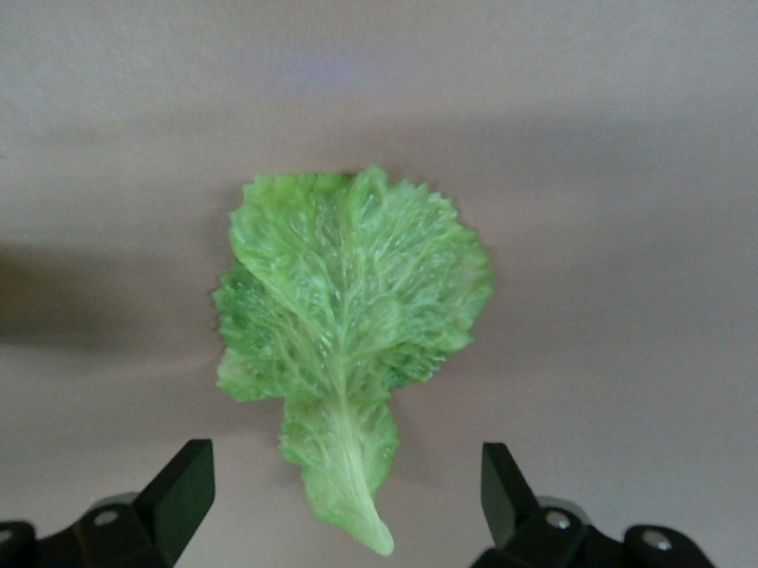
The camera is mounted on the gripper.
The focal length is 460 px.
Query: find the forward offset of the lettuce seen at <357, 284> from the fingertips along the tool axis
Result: ~0.030 meters
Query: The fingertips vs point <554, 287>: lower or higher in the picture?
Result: lower
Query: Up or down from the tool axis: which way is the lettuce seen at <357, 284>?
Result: up
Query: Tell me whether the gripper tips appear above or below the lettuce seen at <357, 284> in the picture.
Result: below
